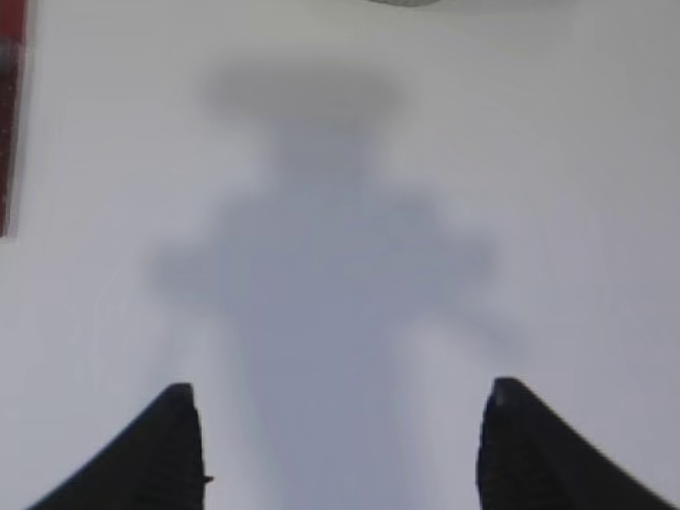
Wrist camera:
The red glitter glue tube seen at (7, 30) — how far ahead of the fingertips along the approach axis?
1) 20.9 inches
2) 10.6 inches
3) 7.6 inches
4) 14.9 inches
2)
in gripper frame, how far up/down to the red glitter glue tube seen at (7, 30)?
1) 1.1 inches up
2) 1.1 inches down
1)
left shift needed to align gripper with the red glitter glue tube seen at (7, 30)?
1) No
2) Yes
2)
